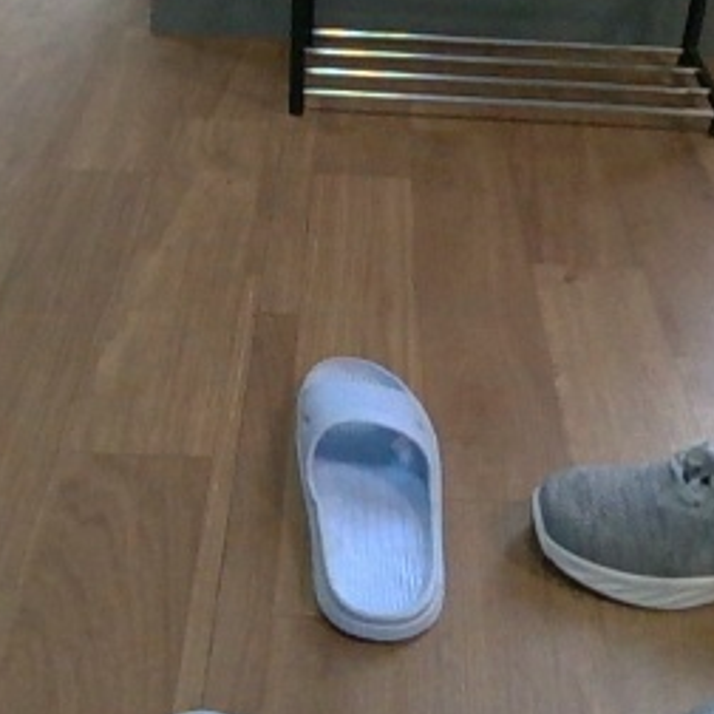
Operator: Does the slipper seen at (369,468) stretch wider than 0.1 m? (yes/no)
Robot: no
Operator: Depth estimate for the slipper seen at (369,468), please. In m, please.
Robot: 0.76 m
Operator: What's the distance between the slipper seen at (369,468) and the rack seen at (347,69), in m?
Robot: 0.73 m
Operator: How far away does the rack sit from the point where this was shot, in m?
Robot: 1.39 m
